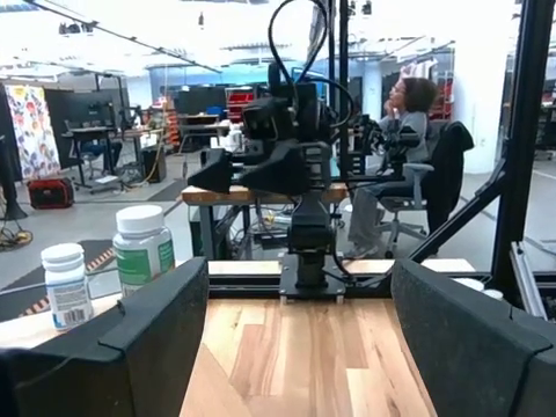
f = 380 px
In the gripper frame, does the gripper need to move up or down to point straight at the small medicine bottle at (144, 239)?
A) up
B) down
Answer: B)
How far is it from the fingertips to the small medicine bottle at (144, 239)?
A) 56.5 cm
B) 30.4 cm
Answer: B)
